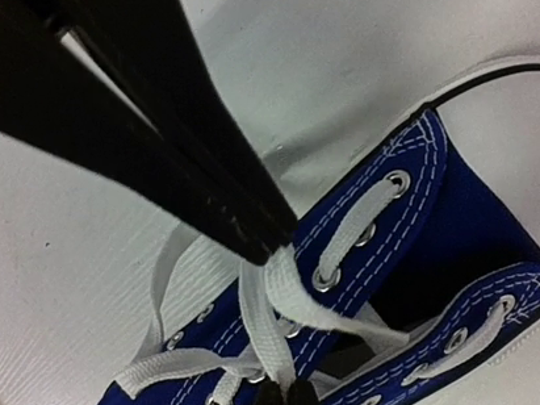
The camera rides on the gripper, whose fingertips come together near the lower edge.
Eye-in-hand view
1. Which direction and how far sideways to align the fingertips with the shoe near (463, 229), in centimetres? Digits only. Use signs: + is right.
+4.8
